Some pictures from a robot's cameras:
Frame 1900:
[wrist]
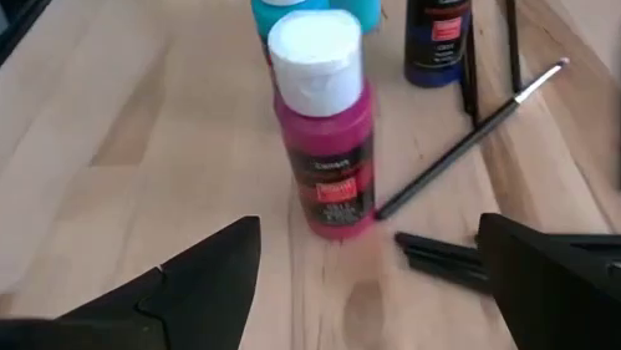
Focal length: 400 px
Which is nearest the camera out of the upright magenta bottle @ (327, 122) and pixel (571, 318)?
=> pixel (571, 318)
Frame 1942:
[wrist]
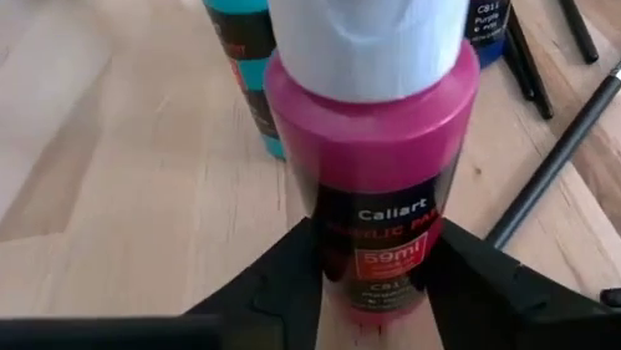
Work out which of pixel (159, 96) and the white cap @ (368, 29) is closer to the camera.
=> white cap @ (368, 29)
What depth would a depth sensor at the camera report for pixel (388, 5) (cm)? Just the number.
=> 4.3
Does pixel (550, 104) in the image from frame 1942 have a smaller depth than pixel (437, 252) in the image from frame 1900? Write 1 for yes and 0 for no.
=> 1
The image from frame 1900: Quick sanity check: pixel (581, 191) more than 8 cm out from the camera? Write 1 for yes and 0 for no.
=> 1
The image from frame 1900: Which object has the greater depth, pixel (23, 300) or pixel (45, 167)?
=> pixel (45, 167)
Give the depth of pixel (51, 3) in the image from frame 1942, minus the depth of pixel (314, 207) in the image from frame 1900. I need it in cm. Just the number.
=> 13.1
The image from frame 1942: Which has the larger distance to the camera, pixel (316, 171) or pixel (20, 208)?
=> pixel (20, 208)
